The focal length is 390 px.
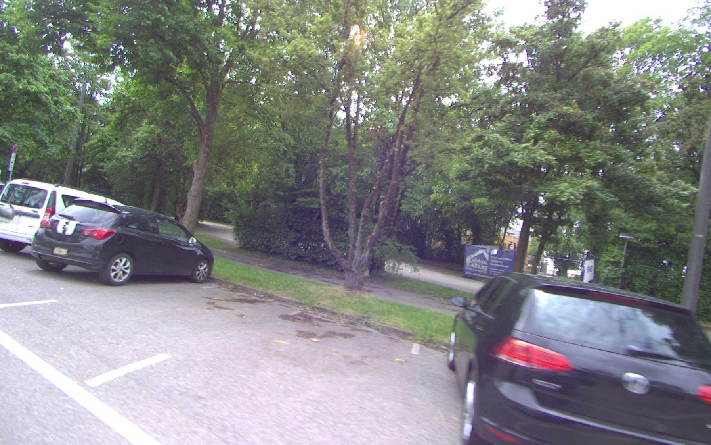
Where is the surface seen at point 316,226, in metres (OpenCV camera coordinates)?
(-1.64, 0.16, 16.71)

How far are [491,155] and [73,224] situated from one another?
9570 millimetres

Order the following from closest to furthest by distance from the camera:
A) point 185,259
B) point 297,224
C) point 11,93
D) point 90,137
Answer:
point 185,259 < point 297,224 < point 11,93 < point 90,137

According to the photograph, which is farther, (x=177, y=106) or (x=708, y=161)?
(x=177, y=106)

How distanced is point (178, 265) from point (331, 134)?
14.7 ft

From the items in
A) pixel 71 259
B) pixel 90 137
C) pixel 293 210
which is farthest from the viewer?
pixel 90 137

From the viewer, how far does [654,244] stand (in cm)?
1725

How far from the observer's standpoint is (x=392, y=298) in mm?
11913

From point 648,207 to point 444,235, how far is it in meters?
21.8

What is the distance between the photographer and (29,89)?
21.5 meters

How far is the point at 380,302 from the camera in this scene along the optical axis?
9.62 metres

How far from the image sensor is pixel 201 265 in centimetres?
981

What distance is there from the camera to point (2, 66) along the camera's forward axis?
21.5m

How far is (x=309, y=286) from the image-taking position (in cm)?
1067

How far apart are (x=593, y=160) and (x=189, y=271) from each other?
10345 mm

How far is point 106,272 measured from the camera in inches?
282

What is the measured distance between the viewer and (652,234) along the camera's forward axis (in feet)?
56.4

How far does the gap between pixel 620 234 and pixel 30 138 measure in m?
33.9

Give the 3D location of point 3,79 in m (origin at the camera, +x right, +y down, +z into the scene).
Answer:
(-18.01, -7.03, 20.62)

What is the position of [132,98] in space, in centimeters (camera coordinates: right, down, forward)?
(-821, -441, 1475)

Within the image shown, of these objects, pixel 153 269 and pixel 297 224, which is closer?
pixel 153 269

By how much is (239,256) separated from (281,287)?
8.45 m

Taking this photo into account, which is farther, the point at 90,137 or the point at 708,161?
the point at 90,137
